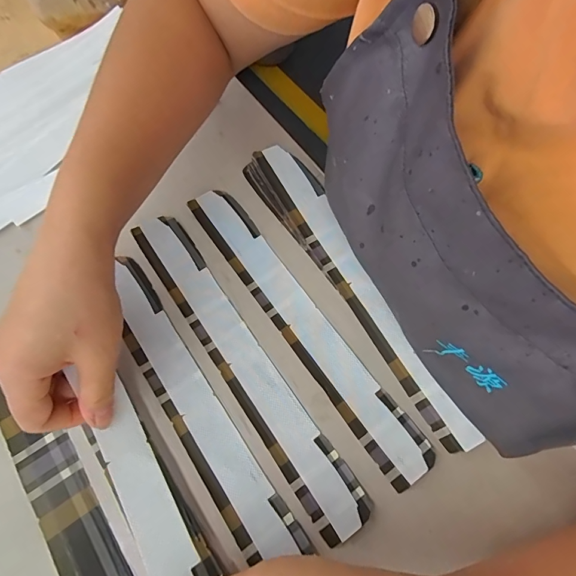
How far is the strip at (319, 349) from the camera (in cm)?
28.8
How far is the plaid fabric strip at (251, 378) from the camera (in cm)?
27.7
